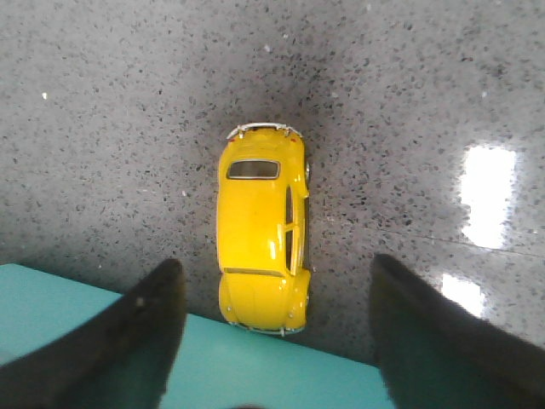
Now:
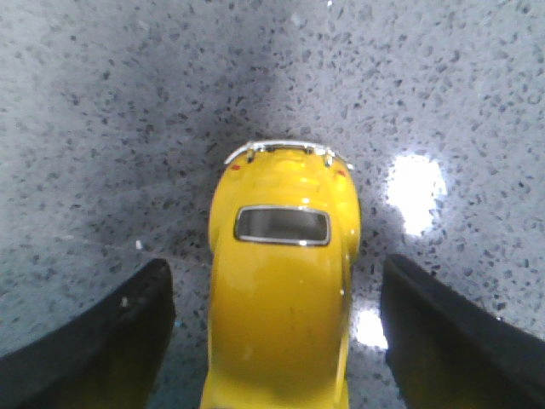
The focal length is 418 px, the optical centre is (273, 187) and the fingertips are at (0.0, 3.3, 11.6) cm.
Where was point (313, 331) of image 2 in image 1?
[268, 231]
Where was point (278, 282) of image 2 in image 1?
[249, 200]
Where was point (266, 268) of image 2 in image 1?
[242, 194]
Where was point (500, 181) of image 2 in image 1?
[401, 140]
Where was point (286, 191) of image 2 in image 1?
[257, 151]
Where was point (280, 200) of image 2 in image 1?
[253, 156]
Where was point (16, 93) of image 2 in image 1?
[111, 106]
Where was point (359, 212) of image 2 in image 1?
[305, 163]
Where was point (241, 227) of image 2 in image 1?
[230, 172]
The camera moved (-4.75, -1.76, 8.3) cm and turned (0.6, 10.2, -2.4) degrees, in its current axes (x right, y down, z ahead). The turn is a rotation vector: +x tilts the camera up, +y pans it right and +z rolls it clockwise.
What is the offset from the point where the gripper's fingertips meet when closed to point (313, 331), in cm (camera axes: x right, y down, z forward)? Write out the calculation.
Same point in image 1: (268, 231)
Lens distortion: small
Corrected for the turn = (268, 231) rotated by (-0.6, -10.2, 2.4) degrees = (191, 234)
Disparity in x = 191 - 313 = -122 px
Pixels from centre = 191 - 273 = -82 px
Depth = (focal length × move right - pixels from centre × move ahead) / disparity = (418 × (-4.75) - (-82) × 8.3) / (-122) = (-1985.5 - (-680.6)) / (-122) = -1304.9 / (-122) = 10.7 cm
Right of the camera = (x - centre x) × depth / focal length = (313 - 273) × 10.7 / 418 = 1.0 cm
Down from the camera = (y - centre y) × depth / focal length = (331 - 187) × 10.7 / 418 = 3.7 cm
Offset = (right, down, depth) - fingertips = (1.0, 3.7, 10.7) - (0.0, 3.3, 11.6) = (1.0, 0.4, -0.9) cm
Between the fingers? yes
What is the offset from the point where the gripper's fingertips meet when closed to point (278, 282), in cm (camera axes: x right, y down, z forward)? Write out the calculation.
Same point in image 1: (249, 200)
Lens distortion: small
Corrected for the turn = (249, 200) rotated by (-0.6, -10.2, 2.4) degrees = (172, 202)
Disparity in x = 172 - 278 = -106 px
Pixels from centre = 172 - 273 = -101 px
Depth = (focal length × move right - pixels from centre × move ahead) / disparity = (418 × (-4.75) - (-101) × 8.3) / (-106) = (-1985.5 - (-838.3)) / (-106) = -1147.2 / (-106) = 10.8 cm
Right of the camera = (x - centre x) × depth / focal length = (278 - 273) × 10.8 / 418 = 0.1 cm
Down from the camera = (y - centre y) × depth / focal length = (282 - 187) × 10.8 / 418 = 2.5 cm
Offset = (right, down, depth) - fingertips = (0.1, 2.5, 10.8) - (0.0, 3.3, 11.6) = (0.1, -0.8, -0.8) cm
Between the fingers? maybe
